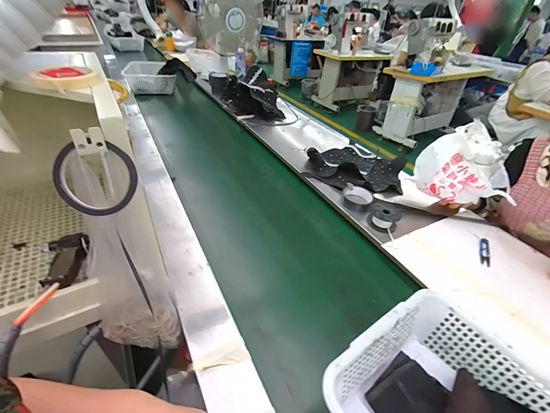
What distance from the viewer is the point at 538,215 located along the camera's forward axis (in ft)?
2.35

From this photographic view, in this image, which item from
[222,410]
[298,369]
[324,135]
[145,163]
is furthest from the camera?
[324,135]

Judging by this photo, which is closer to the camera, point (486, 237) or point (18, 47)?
point (18, 47)

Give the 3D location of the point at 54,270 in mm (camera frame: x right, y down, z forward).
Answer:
(-373, 108, 445)

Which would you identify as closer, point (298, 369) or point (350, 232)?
point (298, 369)

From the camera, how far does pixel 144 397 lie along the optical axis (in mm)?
306

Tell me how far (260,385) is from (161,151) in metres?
0.89

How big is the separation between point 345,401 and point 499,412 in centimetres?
23.5

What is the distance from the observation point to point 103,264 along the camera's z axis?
441mm

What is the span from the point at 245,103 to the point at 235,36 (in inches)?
27.71

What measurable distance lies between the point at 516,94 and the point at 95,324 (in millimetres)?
2983

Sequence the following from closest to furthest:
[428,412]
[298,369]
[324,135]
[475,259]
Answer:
[428,412] < [298,369] < [475,259] < [324,135]

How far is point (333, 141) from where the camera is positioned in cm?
116.9

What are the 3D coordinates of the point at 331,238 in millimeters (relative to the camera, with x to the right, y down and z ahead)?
(154, 89, 721)

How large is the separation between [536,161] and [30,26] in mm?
1176

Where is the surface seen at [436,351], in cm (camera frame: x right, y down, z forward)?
(30.3, 27.2, 49.4)

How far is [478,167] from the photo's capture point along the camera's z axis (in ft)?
2.34

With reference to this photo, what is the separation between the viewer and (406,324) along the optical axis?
0.48 m

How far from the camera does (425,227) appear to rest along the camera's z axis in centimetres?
74.5

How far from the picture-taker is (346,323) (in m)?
0.56

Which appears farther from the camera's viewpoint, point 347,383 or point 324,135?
point 324,135

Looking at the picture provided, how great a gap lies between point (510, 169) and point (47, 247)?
120.0cm

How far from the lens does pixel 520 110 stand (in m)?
2.04
